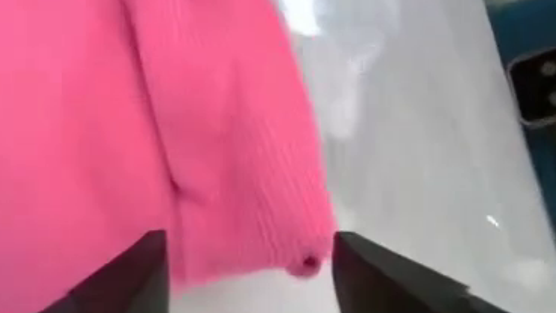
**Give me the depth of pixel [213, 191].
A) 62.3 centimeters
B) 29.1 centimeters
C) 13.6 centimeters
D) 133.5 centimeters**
C

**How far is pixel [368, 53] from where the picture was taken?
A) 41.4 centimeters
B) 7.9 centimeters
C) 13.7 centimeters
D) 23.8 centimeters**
D

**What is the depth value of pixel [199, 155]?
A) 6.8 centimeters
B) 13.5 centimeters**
B

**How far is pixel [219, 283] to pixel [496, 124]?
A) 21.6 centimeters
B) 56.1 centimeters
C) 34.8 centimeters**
A

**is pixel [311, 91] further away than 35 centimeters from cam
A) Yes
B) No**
B

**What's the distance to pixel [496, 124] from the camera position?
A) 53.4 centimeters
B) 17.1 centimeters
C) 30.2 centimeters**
C

